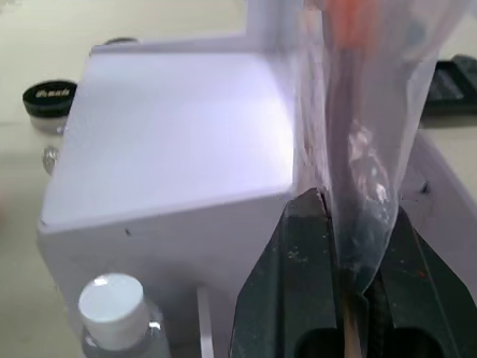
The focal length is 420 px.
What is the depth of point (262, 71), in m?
0.28
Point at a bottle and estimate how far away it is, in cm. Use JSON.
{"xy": [124, 345], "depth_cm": 15.8}
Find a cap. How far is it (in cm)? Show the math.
Position in the image: (112, 305)
Edge pixels: (104, 276), (123, 348)
Size in pixels = √((123 - 104)² + (348 - 276)²) = 74 px
Physical size ≈ 2.8 cm
Distance = focal length · physical size / size in pixels = 420 · 2.8 / 74 = 15.9 cm
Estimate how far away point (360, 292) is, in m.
0.07
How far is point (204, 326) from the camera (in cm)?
18.9
